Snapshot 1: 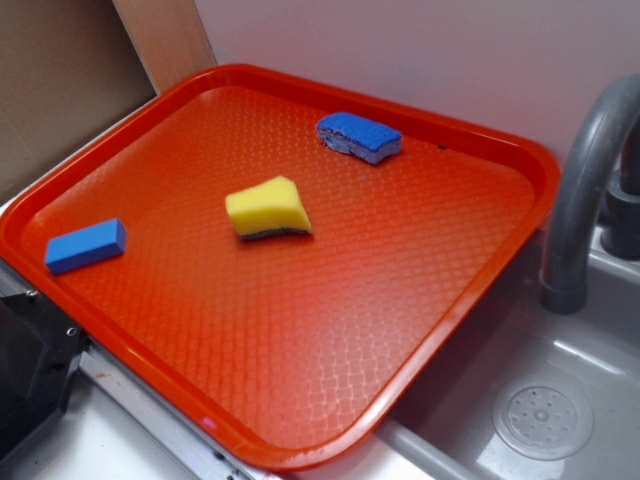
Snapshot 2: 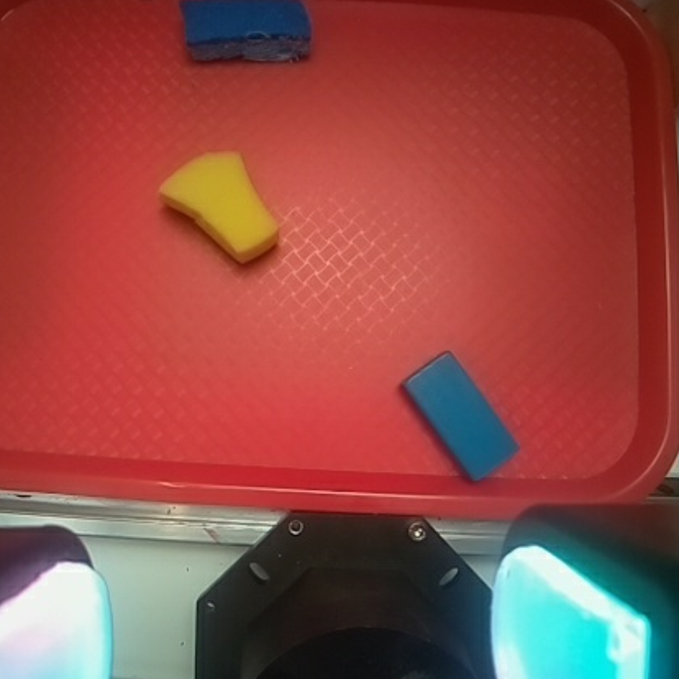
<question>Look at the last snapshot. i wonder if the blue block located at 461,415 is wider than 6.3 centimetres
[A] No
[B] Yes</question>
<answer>A</answer>
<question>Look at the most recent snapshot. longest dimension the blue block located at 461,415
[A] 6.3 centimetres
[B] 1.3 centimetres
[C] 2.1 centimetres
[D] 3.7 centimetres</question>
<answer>A</answer>
